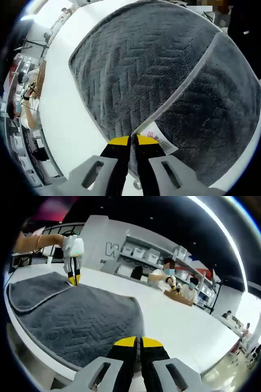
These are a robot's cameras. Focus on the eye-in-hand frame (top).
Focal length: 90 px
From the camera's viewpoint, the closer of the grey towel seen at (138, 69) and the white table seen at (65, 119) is the grey towel.
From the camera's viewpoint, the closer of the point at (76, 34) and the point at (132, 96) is the point at (132, 96).
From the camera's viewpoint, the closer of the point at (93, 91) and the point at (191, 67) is the point at (191, 67).
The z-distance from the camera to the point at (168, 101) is 4 in.
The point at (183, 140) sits 4 in from the camera.
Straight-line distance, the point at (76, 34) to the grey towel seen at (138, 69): 14 in.
